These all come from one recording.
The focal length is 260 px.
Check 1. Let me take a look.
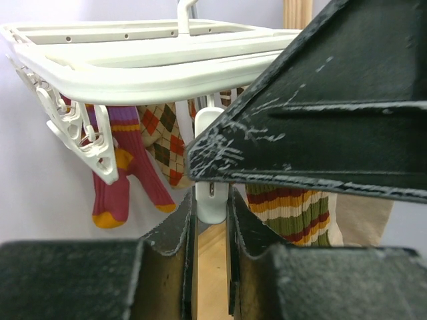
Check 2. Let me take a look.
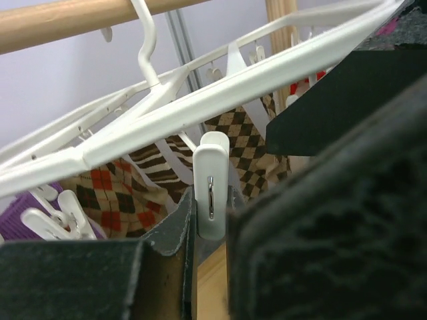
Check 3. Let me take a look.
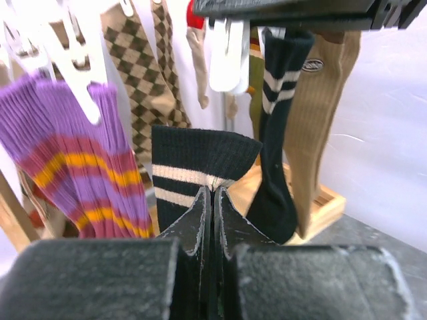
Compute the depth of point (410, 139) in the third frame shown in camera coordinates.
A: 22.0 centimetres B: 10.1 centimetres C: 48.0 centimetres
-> C
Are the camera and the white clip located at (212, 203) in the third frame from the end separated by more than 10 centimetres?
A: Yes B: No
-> A
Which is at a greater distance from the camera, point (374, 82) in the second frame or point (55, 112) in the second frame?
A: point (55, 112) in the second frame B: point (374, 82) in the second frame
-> A
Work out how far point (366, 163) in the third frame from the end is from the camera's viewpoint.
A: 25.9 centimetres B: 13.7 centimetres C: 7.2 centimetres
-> C
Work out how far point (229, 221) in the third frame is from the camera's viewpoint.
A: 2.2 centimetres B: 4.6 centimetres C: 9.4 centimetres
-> C
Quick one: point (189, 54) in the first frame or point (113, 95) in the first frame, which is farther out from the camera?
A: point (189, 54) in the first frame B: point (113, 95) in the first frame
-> A
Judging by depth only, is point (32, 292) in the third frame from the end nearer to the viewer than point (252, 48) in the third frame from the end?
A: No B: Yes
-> B
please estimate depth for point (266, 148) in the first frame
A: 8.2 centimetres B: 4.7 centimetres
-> A
